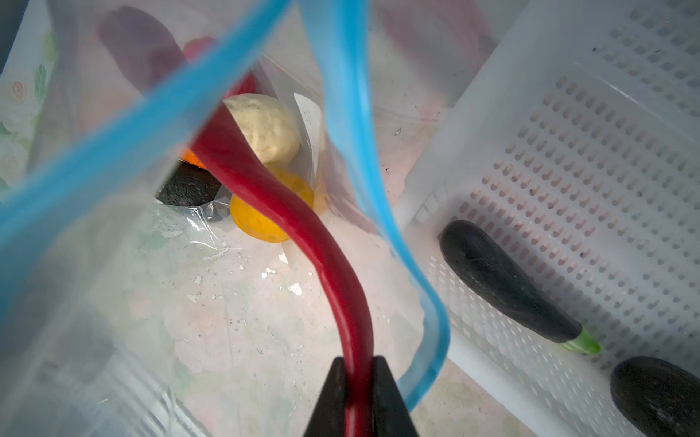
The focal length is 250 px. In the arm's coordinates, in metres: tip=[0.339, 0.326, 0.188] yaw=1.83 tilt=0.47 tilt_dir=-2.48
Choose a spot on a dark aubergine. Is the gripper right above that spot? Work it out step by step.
Dark aubergine: pixel (503, 283)
Going straight down, the gripper lands at: (353, 369)
Offset right in the image ~ 0.099 m
Offset up in the image ~ 0.004 m
Image right, in the arm's axes = (cos(yaw), sin(yaw)) = (cos(1.83), sin(1.83)) = (-0.256, 0.967)
Image up, in the arm's axes = (-sin(yaw), cos(yaw)) = (-0.967, -0.256)
Move = offset right * image right + offset up * image up = 0.099 * (-0.256, 0.967) + 0.004 * (-0.967, -0.256) = (-0.029, 0.095) m
New position = tip + move = (0.339, 0.326) + (-0.029, 0.095) = (0.310, 0.421) m
Length of the move = sqrt((-0.029)**2 + 0.095**2) = 0.099 m
Lined up (within 0.02 m)? 0.099 >= 0.02, so no
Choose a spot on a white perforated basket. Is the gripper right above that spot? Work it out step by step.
White perforated basket: pixel (568, 151)
Going straight down, the gripper lands at: (353, 369)
Offset right in the image ~ 0.163 m
Offset up in the image ~ 0.109 m
Image right, in the arm's axes = (cos(yaw), sin(yaw)) = (cos(1.83), sin(1.83)) = (-0.256, 0.967)
Image up, in the arm's axes = (-sin(yaw), cos(yaw)) = (-0.967, -0.256)
Move = offset right * image right + offset up * image up = 0.163 * (-0.256, 0.967) + 0.109 * (-0.967, -0.256) = (-0.147, 0.130) m
New position = tip + move = (0.339, 0.326) + (-0.147, 0.130) = (0.192, 0.456) m
Length of the move = sqrt((-0.147)**2 + 0.130**2) = 0.196 m
Lined up (within 0.02 m)? 0.196 >= 0.02, so no
